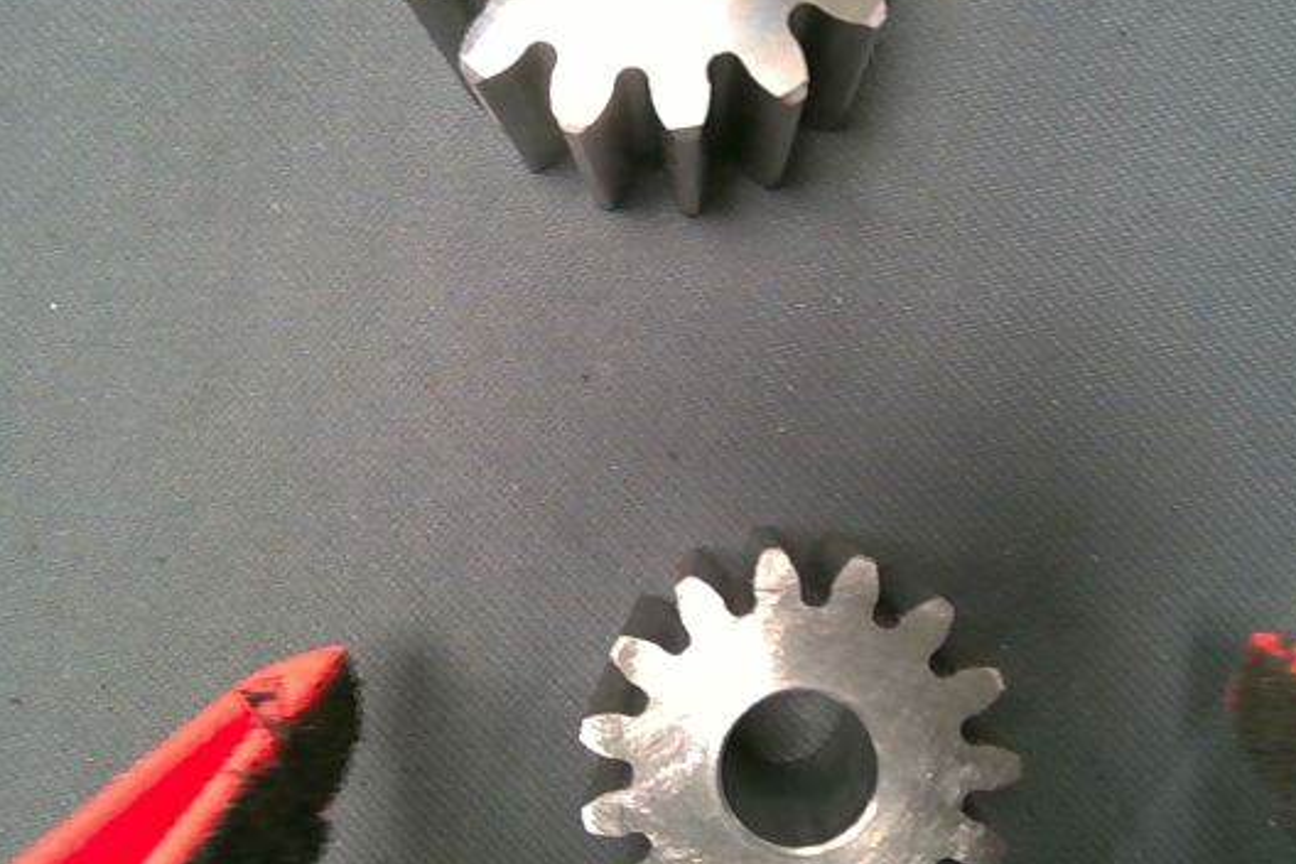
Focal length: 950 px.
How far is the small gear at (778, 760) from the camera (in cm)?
8.8
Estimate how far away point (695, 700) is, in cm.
8.7
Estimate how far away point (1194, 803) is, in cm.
10.5
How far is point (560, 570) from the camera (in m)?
0.106
